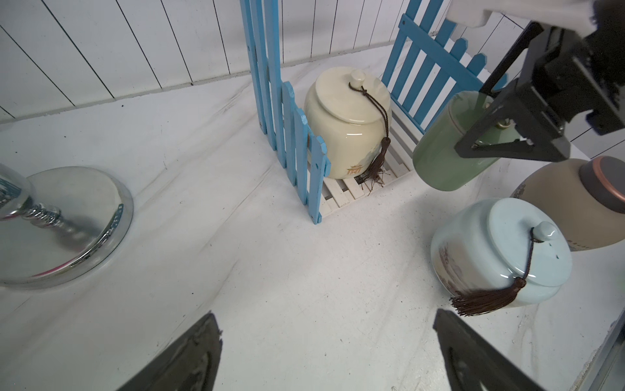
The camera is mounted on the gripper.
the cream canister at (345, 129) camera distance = 10 inches.
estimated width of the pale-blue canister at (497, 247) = 4 inches.
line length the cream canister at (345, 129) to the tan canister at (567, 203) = 12 inches.
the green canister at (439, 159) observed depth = 10 inches.
